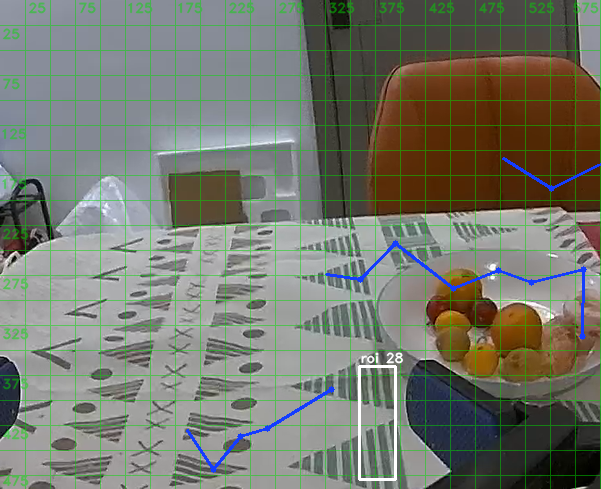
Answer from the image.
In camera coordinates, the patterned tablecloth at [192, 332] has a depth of 1.7 feet.
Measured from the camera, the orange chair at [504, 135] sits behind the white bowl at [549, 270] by 1.5 feet.
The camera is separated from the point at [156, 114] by 6.3 feet.
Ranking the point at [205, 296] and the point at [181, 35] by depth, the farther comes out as the point at [181, 35].
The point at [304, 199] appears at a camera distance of 6.6 feet.
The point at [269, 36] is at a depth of 6.0 feet.
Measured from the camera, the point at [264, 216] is 6.6 feet away.
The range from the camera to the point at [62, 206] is 6.8 feet.
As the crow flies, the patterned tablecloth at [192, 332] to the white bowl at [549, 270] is 1.1 feet.
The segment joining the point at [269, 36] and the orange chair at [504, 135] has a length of 3.5 feet.
